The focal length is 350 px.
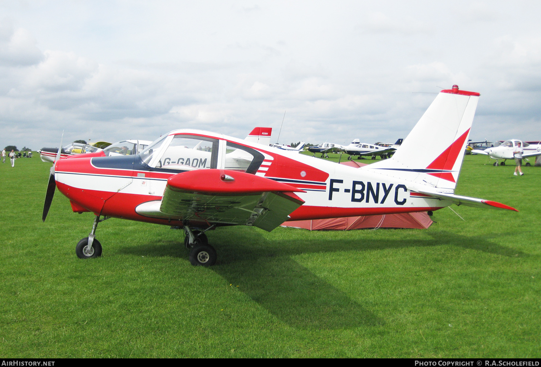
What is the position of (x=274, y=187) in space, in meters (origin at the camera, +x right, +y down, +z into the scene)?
(0.04, 0.04, 3.35)

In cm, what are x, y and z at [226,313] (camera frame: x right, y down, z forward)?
(-52, 154, 410)

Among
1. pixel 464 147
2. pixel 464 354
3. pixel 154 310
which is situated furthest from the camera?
pixel 464 147

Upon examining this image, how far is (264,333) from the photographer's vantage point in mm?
3658

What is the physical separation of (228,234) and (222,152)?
282cm

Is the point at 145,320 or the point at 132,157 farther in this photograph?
the point at 132,157

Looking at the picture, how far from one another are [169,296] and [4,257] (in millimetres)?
3397

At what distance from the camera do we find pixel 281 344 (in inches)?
136

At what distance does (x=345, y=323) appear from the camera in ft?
12.7

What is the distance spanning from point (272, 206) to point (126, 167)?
9.22 ft

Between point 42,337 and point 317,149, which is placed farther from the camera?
point 317,149

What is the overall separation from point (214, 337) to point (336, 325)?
1330 mm

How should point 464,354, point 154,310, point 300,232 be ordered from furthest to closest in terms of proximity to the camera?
point 300,232, point 154,310, point 464,354

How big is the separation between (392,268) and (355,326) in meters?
2.09

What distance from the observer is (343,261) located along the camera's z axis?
235 inches

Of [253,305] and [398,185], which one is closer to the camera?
[253,305]

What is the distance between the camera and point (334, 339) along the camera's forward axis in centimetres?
357

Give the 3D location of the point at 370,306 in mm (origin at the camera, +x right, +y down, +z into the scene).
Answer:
(1234, 1529, 4305)

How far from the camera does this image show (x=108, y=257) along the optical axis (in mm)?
5924

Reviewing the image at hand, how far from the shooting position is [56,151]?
21.6 metres

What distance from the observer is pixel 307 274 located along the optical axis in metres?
5.38

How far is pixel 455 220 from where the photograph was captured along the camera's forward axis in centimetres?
940

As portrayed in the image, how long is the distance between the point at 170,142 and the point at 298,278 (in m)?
2.95
